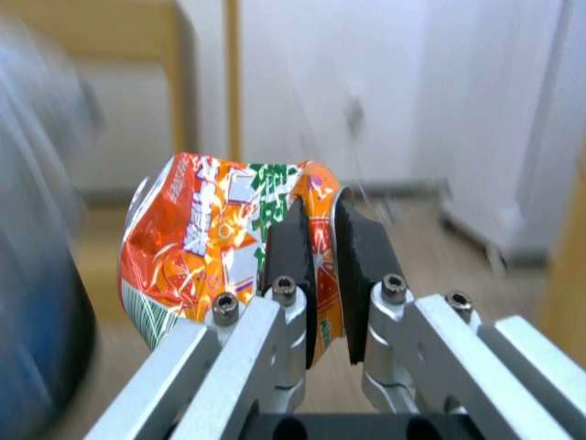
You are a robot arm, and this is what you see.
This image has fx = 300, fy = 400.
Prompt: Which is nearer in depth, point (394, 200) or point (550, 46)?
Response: Point (550, 46).

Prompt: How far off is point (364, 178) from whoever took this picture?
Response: 4.5 feet.

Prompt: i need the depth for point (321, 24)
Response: 3.8 feet.

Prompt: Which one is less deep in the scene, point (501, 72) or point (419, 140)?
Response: Point (501, 72).

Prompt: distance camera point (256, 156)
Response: 4.1 feet.

